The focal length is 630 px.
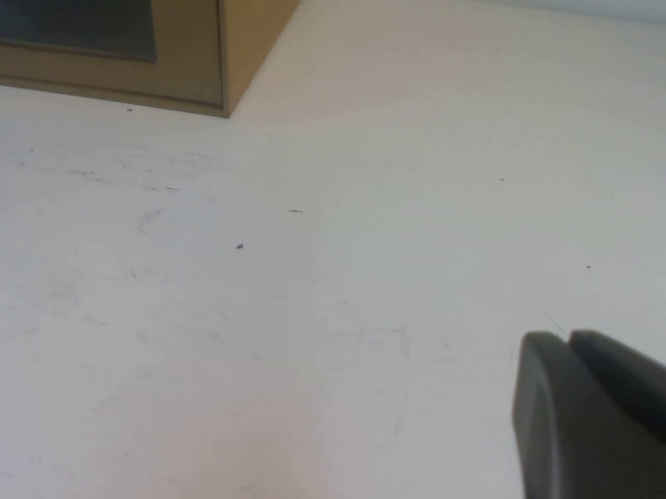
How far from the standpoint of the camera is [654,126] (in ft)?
1.58

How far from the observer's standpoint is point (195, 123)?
17.90 inches

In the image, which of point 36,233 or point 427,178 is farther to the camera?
point 427,178

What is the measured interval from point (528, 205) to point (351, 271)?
132 mm

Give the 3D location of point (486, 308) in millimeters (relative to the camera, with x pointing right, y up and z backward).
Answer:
(82, -26, -321)

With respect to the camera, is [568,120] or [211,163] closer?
[211,163]

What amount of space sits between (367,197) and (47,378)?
0.21 metres

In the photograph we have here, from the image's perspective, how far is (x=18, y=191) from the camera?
1.247 feet

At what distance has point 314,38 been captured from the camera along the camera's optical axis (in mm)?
588

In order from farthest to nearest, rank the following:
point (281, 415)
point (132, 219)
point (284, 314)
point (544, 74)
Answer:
point (544, 74), point (132, 219), point (284, 314), point (281, 415)

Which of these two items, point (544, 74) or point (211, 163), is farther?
point (544, 74)

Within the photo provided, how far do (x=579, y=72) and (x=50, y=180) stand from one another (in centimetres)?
43.9

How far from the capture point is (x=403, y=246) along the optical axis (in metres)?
0.36

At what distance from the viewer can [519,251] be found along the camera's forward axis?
0.36 meters

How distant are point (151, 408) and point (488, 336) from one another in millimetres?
159

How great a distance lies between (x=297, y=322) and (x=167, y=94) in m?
0.24

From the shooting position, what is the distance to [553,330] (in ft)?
1.02

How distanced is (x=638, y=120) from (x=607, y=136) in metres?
0.04

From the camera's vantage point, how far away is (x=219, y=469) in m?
0.25

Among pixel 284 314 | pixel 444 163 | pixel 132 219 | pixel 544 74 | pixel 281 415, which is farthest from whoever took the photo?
pixel 544 74

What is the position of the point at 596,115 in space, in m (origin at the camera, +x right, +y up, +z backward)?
(0.211, 0.109, -0.491)

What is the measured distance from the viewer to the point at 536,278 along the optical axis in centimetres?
34.1

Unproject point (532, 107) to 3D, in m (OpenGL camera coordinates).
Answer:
(0.163, 0.118, -0.498)
